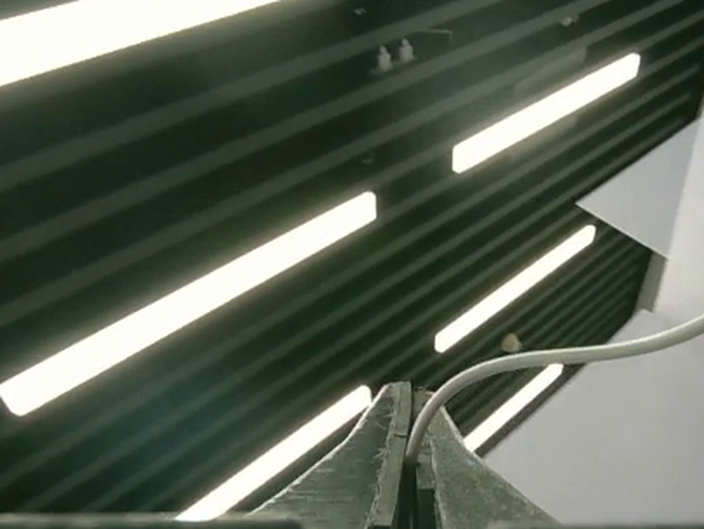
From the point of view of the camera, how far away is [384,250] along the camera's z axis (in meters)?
2.423

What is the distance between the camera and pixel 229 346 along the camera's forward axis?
7.022 feet

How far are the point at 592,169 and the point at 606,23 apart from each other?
0.694 metres

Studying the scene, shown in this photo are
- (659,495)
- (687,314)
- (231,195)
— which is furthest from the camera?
(231,195)

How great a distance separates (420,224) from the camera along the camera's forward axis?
2.520 metres

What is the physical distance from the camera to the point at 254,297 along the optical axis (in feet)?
7.038

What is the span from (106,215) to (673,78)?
9.349ft

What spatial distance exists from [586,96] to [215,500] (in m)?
2.154

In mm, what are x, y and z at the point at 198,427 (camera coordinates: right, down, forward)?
(-493, 529, 2216)

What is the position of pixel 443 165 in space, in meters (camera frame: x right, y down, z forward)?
(0.330, -0.350, 2.452)

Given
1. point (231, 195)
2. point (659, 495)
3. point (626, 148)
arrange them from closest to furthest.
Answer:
1. point (659, 495)
2. point (231, 195)
3. point (626, 148)

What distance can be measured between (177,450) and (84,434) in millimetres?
346

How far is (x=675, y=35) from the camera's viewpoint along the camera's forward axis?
316.0 cm

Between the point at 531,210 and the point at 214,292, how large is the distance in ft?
5.170

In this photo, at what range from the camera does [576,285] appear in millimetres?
3663

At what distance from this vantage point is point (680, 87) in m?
3.433

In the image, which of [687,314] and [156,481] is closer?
[687,314]

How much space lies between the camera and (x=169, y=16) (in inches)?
62.93

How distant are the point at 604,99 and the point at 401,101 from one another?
128.7cm

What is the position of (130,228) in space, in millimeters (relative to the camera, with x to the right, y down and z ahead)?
(-554, -88, 1790)

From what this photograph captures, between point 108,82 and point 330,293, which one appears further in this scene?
point 330,293

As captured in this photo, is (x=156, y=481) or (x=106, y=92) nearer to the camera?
(x=106, y=92)

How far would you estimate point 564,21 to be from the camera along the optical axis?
2.534m
